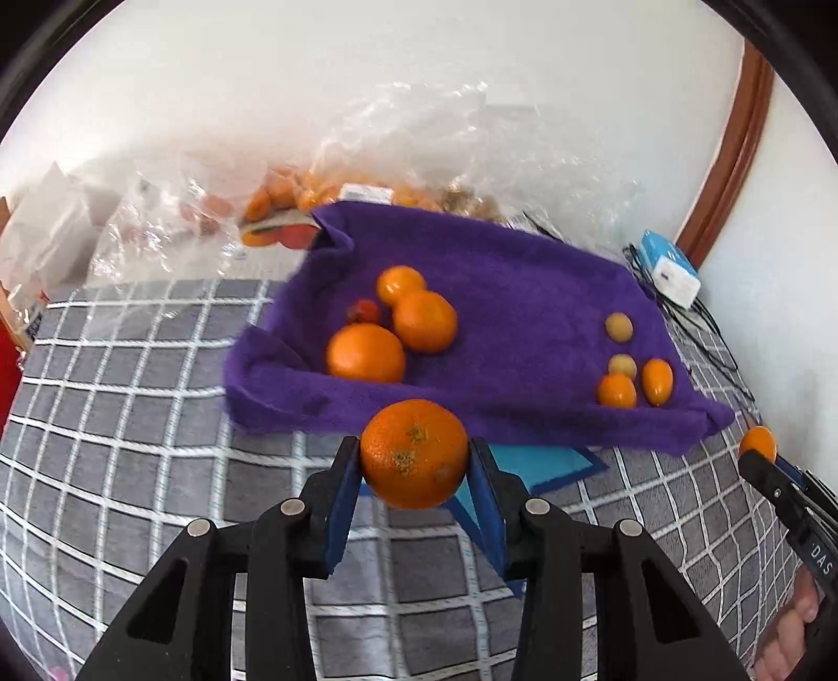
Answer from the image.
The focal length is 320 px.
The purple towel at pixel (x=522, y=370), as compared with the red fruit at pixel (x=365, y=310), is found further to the right in the image.
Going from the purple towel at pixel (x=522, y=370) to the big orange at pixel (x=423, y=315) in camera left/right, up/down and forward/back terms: 3 inches to the left, 1 inch up and 1 inch back.
